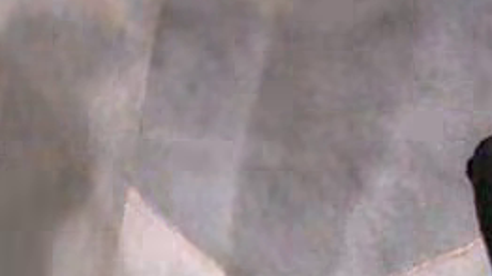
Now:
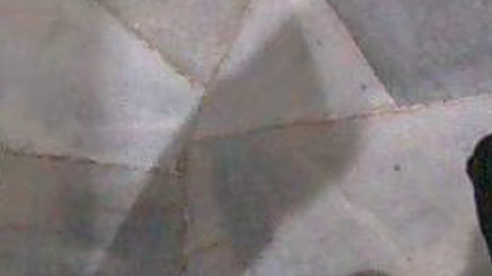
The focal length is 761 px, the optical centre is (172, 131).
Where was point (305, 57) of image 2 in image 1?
out of view
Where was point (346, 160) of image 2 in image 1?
out of view
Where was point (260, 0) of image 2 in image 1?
[121, 257]
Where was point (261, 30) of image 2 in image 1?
out of view
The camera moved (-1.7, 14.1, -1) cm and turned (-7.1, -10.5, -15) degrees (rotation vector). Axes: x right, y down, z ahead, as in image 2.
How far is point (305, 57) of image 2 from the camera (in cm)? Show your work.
Match in image 1: out of view, so can't triangulate
Depth: about 64.8 cm
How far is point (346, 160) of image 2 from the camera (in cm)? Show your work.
Match in image 1: out of view, so can't triangulate
Depth: about 63.7 cm
